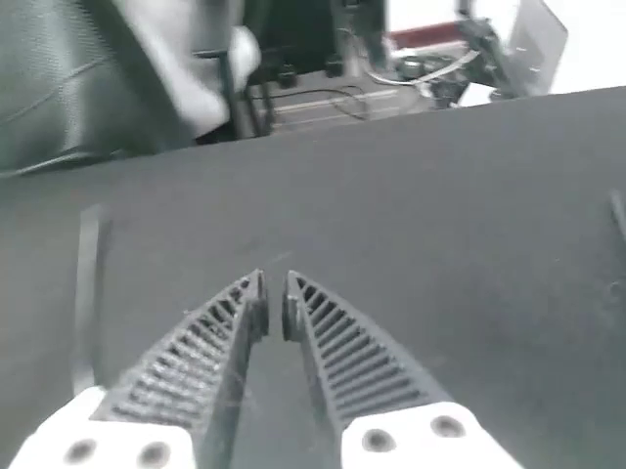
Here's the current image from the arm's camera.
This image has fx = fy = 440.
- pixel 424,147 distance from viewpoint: 0.288 meters
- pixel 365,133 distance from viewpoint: 0.307 meters
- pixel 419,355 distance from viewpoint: 0.209 meters
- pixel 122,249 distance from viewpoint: 0.288 meters
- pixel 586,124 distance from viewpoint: 0.272 meters
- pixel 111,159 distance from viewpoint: 0.368 meters
